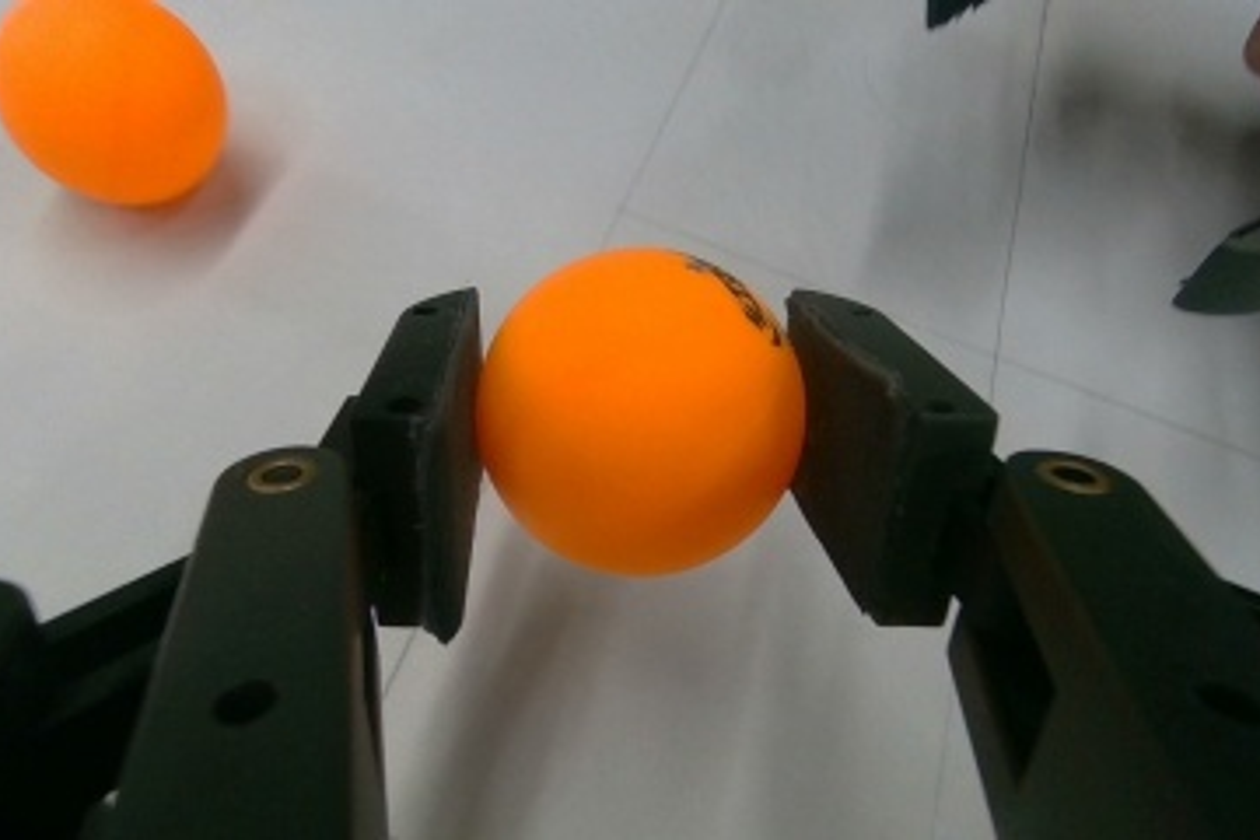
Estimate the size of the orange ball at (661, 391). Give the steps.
True size: about 3.4 cm
Opposite edges: (525, 528), (755, 298)
Apparent size = sqrt((755 - 525)^2 + (528 - 298)^2) = 325 px
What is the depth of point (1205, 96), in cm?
23.0
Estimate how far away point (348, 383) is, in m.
0.15
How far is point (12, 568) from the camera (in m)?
0.13
